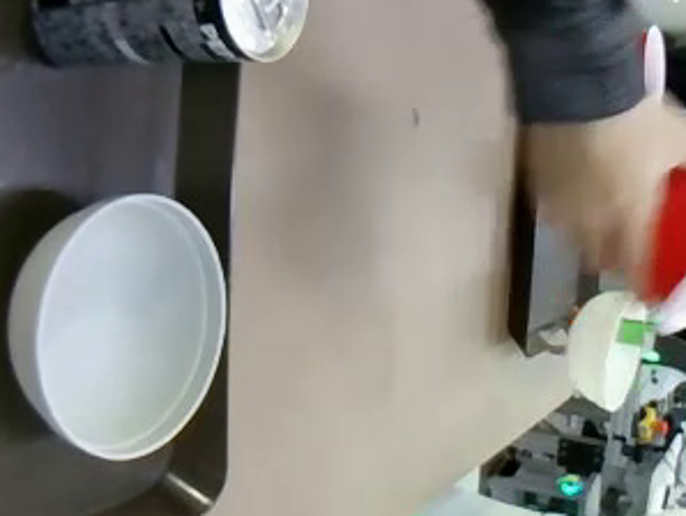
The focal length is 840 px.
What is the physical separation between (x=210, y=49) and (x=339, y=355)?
34.8 centimetres

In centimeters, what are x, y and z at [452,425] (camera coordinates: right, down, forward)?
(10.6, 16.4, 80.7)

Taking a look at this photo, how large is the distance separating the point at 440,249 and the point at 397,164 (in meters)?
0.120

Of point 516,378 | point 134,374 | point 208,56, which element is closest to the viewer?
point 208,56

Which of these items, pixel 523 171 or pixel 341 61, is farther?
pixel 523 171

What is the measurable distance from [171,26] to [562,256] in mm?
827

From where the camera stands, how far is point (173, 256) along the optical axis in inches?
15.35

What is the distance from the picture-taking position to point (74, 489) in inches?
15.51

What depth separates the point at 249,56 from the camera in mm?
297

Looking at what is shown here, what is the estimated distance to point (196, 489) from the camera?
0.450m

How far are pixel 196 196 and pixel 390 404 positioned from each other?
313mm

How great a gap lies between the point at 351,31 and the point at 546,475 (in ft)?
9.179

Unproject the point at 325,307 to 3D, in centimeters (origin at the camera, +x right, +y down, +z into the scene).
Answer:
(-1.2, 3.4, 58.4)

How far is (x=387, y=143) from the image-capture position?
0.628 meters

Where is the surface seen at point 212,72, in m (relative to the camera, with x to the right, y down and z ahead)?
(-0.069, -0.096, 0.425)

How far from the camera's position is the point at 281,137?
516 mm

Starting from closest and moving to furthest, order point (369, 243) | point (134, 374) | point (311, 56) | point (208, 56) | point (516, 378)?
point (208, 56) → point (134, 374) → point (311, 56) → point (369, 243) → point (516, 378)

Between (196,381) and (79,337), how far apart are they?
61 millimetres

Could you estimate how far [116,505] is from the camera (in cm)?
41.9

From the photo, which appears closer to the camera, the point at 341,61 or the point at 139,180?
the point at 139,180

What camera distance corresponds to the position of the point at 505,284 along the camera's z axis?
0.885m

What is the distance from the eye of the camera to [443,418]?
0.781 m

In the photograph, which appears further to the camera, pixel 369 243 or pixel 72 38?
pixel 369 243
